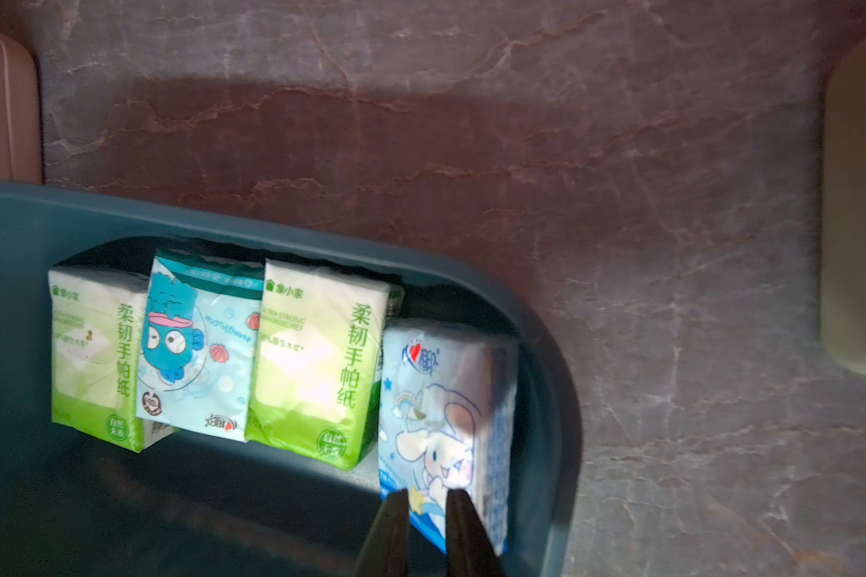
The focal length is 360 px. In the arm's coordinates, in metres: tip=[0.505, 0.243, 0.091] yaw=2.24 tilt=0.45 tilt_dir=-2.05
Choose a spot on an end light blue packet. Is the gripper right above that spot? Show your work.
End light blue packet: at (447, 405)
Where the gripper would land: (440, 459)
Gap right in the picture ≈ 0.002 m
Gap up in the picture ≈ 0.019 m
Picture right, in the arm's axes = (cos(yaw), sin(yaw)) = (cos(2.24), sin(2.24)) = (-0.620, 0.784)
Picture up, in the arm's axes = (-sin(yaw), cos(yaw)) = (-0.784, -0.620)
Move = gap right · picture right + gap up · picture up = 0.002 · (-0.620, 0.784) + 0.019 · (-0.784, -0.620) = (-0.016, -0.010) m
Goal = tip + move = (0.505, 0.243) + (-0.016, -0.010) = (0.489, 0.233) m
Length of the move = √((-0.016)² + (-0.010)²) = 0.019 m
Lined up (within 0.02 m)? 0.019 < 0.02, so yes
